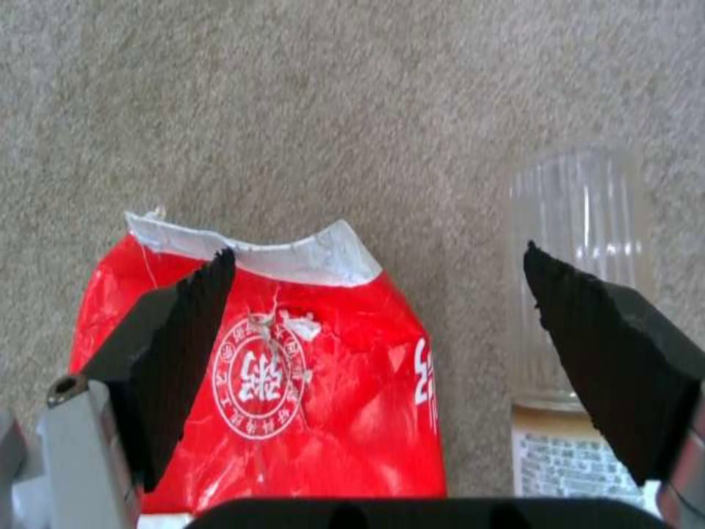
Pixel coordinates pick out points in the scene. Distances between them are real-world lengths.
dist pixel x=619, y=436 to pixel x=414, y=105:
157 mm
far object pixel x=68, y=34 vs pixel x=619, y=436:
pixel x=68, y=34
distance from pixel x=233, y=50 to pixel x=68, y=34:
109 mm
deeper object, pixel x=233, y=50 vs pixel x=168, y=418:
pixel x=233, y=50
less depth (pixel x=277, y=182 vs pixel x=266, y=255):
pixel x=266, y=255
depth at pixel x=414, y=105:
204 mm
